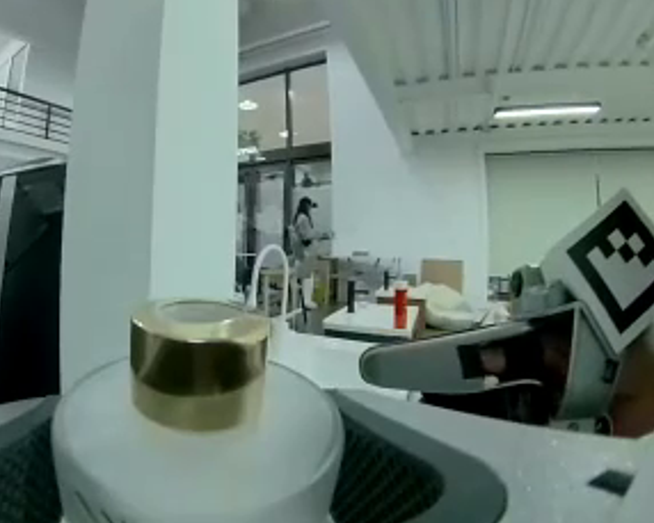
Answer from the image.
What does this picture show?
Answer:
A gripper holds a pale, rounded container up close in a bright white room, with a cluttered table, a large window and a person behind it.
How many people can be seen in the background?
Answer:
There is one person in the background.
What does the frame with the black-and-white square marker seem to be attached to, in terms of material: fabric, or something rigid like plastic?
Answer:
Something rigid, like plastic
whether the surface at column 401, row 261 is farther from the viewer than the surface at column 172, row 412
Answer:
Yes.
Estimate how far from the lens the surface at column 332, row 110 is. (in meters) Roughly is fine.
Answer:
5.7m.
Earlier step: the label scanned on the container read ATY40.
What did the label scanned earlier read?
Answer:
The label scanned earlier read ATY40.
